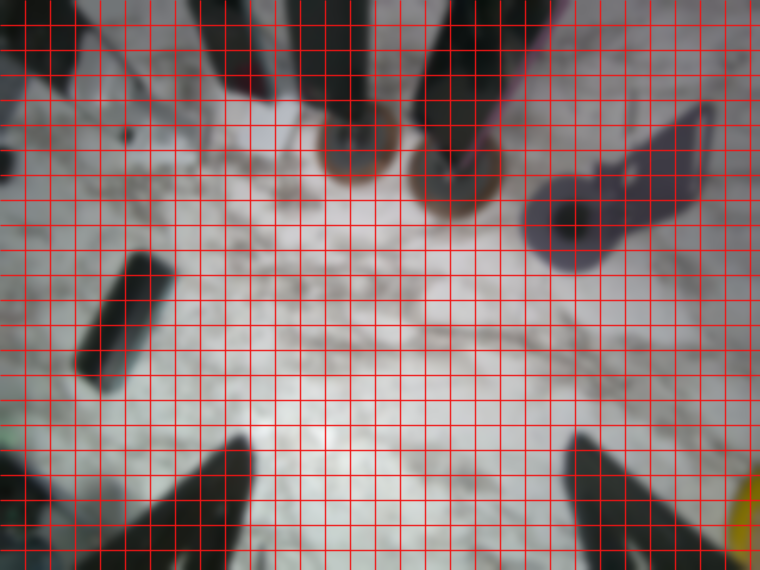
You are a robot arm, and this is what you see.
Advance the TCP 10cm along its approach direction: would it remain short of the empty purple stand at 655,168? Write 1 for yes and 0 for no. 1
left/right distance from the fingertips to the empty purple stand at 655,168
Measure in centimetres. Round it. 16 right
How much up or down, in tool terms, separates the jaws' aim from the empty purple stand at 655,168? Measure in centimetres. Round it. 5 up
